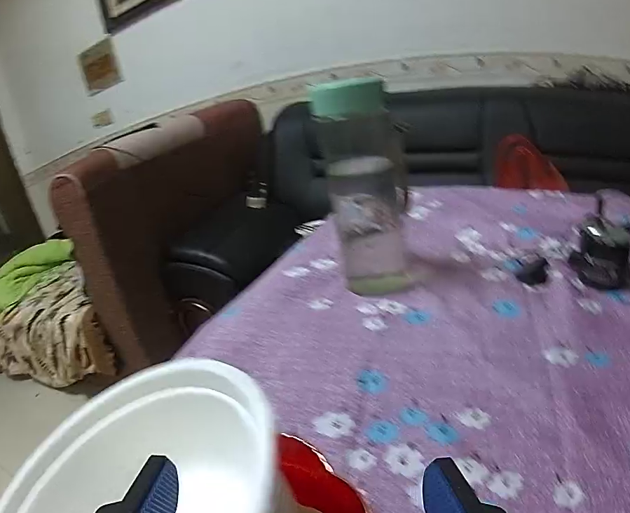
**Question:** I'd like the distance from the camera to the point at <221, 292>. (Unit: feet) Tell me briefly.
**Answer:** The point at <221, 292> sits about 4.3 feet away.

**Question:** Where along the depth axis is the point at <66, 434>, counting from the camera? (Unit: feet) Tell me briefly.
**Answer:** It's 0.6 feet away.

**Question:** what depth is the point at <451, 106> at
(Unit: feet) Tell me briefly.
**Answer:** Maybe 4.6 feet.

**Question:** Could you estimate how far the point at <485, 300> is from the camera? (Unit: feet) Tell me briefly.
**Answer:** Roughly 1.3 feet.

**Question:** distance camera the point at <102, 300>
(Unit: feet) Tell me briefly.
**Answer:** Somewhere near 4.2 feet.

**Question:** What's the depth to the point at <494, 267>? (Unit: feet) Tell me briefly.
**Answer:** Somewhere near 1.4 feet.

